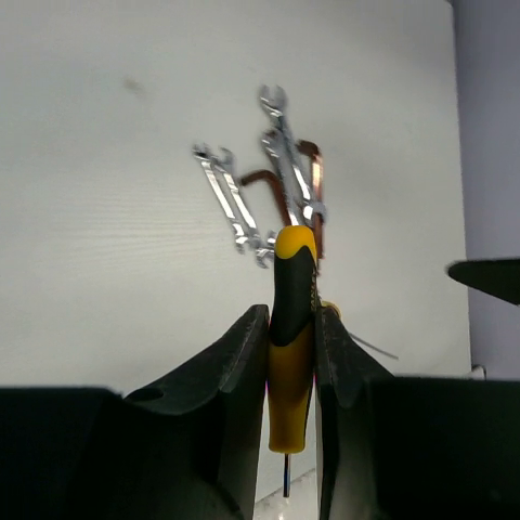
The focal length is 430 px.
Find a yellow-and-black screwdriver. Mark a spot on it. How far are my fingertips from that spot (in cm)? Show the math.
Where the fingertips would meet: pixel (288, 315), depth ≈ 14.9 cm
Yellow-and-black screwdriver: pixel (290, 335), depth ≈ 13.1 cm
Forward = object depth - fingertip depth = 13.1 - 14.9 = -1.8 cm
Right of the fingertips ≈ 0.1 cm
Down from the fingertips ≈ 0.4 cm
Straight-line distance = √(forward² + right² + down²) = √((-1.8)² + 0.1² + 0.4²) = 1.8 cm
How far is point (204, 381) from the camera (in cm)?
8.1
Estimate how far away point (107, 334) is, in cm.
35.8
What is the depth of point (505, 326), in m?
0.812
